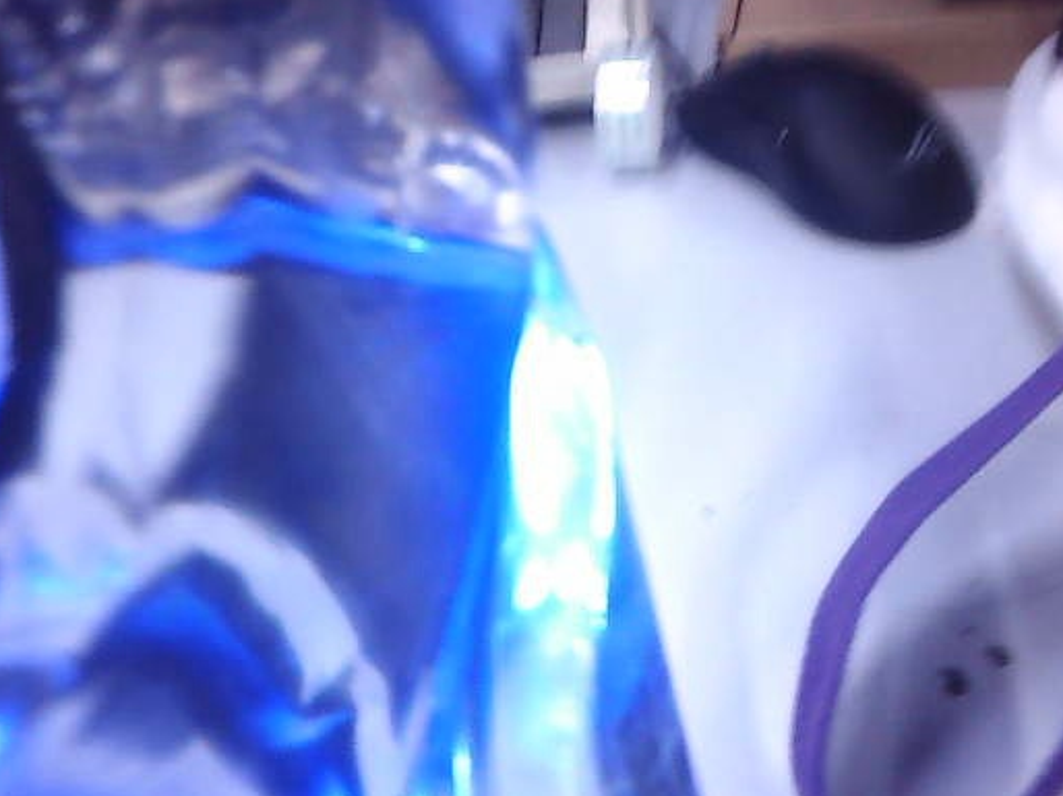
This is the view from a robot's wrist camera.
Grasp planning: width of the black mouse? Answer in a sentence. The estimated width of the black mouse is 5.5 cm.
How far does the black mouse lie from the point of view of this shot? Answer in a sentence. Measured from the camera, the black mouse is 30.9 cm away.
